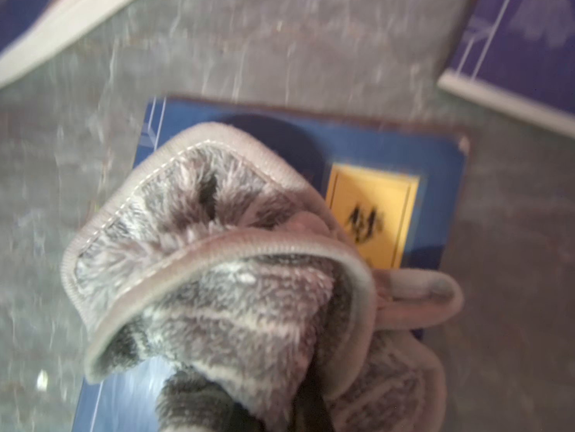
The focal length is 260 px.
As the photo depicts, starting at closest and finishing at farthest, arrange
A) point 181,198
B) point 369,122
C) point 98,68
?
point 181,198, point 369,122, point 98,68

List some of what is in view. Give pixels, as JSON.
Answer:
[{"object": "grey striped fluffy cloth", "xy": [218, 270]}]

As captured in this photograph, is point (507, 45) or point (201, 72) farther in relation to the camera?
point (201, 72)

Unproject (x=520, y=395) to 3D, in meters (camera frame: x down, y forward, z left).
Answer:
(0.063, 0.099, -0.087)

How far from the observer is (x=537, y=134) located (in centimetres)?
10.5

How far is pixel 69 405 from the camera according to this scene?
124 millimetres

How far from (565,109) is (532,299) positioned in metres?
0.065

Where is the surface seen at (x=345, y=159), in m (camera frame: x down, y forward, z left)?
(-0.020, 0.100, -0.022)

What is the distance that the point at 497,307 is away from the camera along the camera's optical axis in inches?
4.04

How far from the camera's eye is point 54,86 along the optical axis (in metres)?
0.140

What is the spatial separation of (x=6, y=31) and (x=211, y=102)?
114 millimetres

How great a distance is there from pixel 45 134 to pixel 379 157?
17.2cm

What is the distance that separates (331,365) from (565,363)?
9.2 centimetres

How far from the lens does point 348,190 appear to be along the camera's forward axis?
3.91 inches

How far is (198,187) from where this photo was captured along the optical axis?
0.093m

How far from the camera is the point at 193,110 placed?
115 millimetres

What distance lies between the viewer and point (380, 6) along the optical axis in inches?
4.65

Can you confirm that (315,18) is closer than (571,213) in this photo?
No
